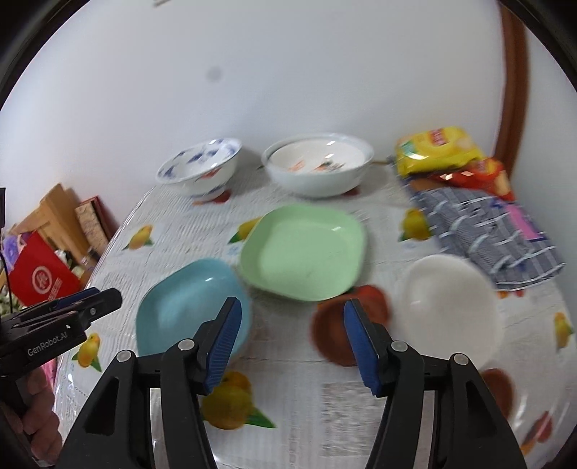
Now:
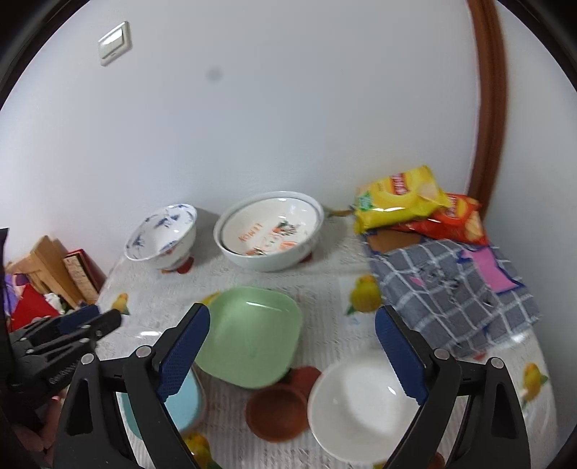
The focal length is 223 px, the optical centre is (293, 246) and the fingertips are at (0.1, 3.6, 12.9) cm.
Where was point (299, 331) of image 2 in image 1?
[361, 249]
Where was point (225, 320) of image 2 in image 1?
[274, 240]
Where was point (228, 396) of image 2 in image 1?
[279, 321]
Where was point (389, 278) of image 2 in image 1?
[439, 207]
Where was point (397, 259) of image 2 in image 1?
[443, 195]
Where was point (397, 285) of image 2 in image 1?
[448, 212]
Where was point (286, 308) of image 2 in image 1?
[344, 225]
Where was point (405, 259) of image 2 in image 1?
[448, 196]
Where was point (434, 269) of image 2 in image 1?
[476, 207]
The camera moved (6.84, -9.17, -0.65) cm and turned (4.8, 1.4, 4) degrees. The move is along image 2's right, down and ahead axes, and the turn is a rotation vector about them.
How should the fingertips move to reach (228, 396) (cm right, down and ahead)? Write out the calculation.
Match in image 1: (279, 321)
Lens distortion: too large to triangulate
Depth ≈ 22.7 cm
Right of the camera ≈ -8.2 cm
Down from the camera ≈ 19.1 cm
From the fingertips = (right, down, depth) - fingertips = (-8.2, 19.1, 22.7) - (0.1, 3.6, 12.9) = (-8.3, 15.5, 9.8) cm
Between the fingers? no
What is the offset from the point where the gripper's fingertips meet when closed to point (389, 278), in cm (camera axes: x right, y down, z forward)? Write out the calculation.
Match in image 1: (439, 207)
Lens distortion: too large to triangulate
Depth ≈ 27.8 cm
Right of the camera ≈ 13.0 cm
Down from the camera ≈ 4.4 cm
From the fingertips = (right, down, depth) - fingertips = (13.0, 4.4, 27.8) - (0.1, 3.6, 12.9) = (12.9, 0.8, 14.9) cm
Between the fingers? no
